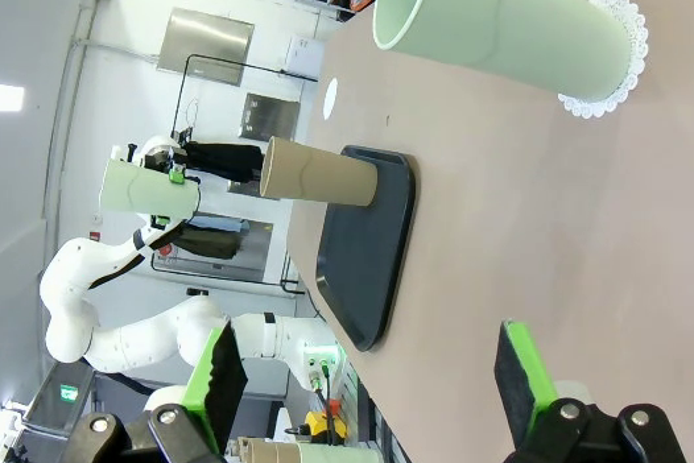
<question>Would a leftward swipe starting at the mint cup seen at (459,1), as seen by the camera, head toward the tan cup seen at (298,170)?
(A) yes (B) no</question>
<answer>(A)</answer>
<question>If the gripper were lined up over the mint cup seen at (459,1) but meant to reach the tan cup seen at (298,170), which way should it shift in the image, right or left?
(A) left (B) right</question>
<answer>(A)</answer>
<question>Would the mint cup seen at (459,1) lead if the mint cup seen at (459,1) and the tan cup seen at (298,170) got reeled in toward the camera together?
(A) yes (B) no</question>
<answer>(A)</answer>
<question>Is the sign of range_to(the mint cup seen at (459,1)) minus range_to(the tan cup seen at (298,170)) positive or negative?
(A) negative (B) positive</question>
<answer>(A)</answer>
